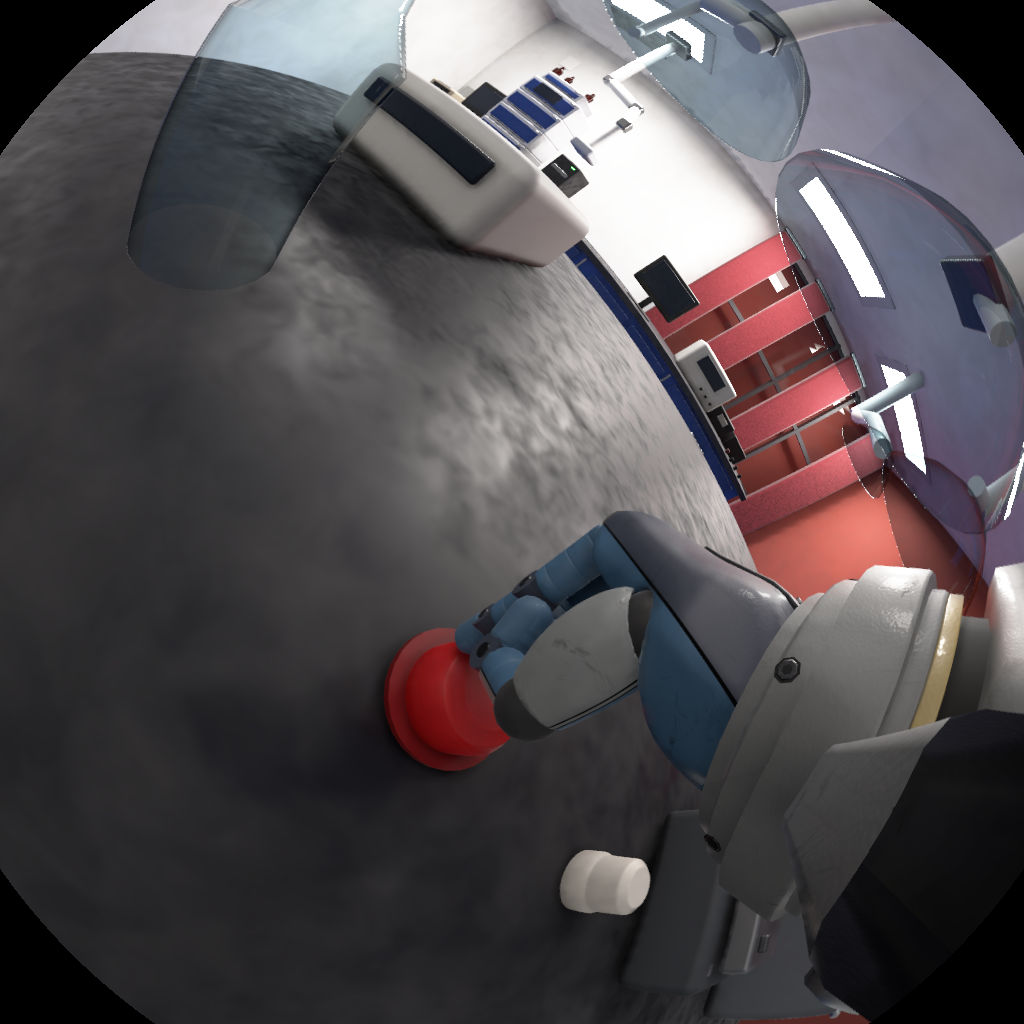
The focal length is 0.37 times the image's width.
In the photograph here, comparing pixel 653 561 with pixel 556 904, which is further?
pixel 556 904

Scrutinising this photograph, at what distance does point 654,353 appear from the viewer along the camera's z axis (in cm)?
273.5

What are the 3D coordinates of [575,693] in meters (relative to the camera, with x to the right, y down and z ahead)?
(0.014, 0.040, 0.075)

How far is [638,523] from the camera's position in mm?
103

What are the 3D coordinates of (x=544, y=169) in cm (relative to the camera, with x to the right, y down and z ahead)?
(28.8, -303.7, 235.1)

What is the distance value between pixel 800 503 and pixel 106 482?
5.78 meters

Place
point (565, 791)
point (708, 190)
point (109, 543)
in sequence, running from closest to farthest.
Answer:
point (109, 543) → point (565, 791) → point (708, 190)

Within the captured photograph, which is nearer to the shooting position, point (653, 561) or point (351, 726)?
point (653, 561)

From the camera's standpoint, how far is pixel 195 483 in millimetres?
110

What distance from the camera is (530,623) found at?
116mm

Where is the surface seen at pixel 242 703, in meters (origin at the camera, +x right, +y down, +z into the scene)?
(-0.093, 0.066, 0.095)

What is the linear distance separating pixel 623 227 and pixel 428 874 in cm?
535.1

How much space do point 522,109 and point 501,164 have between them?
366.6 cm

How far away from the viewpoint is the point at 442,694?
5.05 inches

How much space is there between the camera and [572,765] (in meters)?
0.19

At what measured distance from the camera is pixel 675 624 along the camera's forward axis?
63 millimetres

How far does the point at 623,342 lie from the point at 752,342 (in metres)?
3.79

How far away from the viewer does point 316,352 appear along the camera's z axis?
0.18m

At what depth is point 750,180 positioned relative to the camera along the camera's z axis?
2.65 m

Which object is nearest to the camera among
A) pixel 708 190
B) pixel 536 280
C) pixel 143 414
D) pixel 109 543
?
pixel 109 543

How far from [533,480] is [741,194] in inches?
212.45

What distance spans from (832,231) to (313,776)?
15.161 ft
